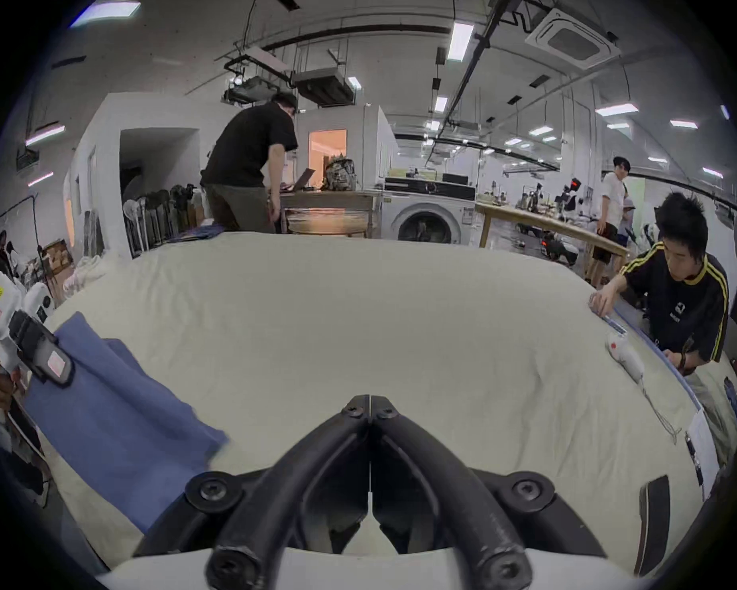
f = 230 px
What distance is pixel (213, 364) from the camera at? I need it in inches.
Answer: Looks like 11 inches.
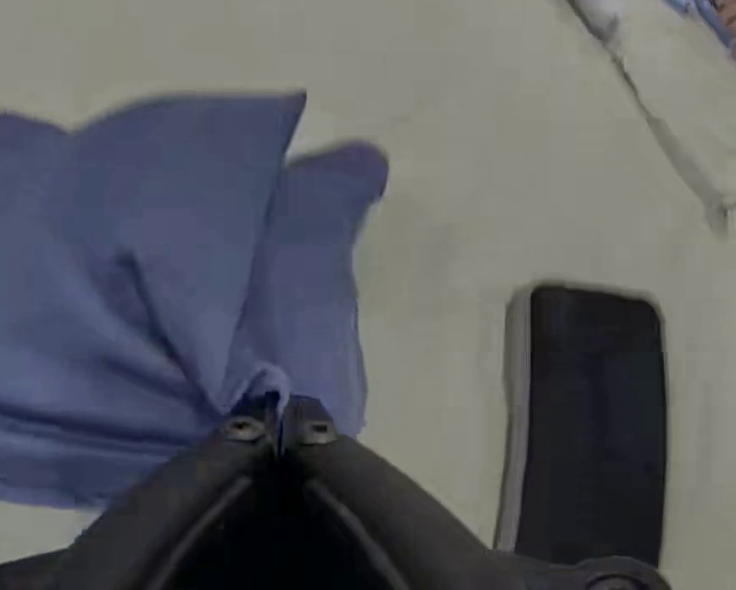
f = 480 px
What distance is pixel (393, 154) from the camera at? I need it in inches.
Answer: Looks like 9 inches.
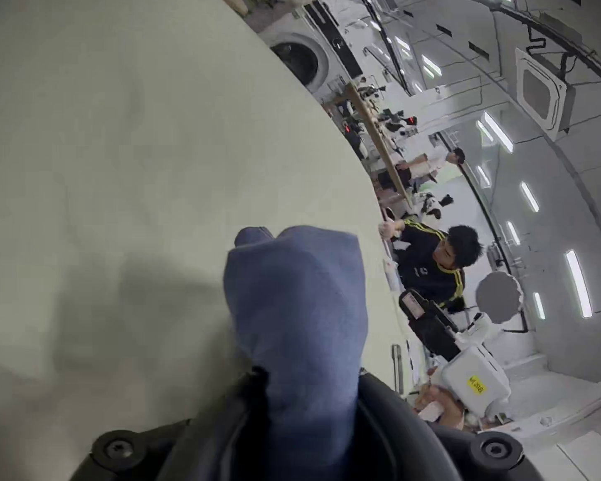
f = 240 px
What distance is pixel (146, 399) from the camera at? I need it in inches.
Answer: Looks like 5 inches.
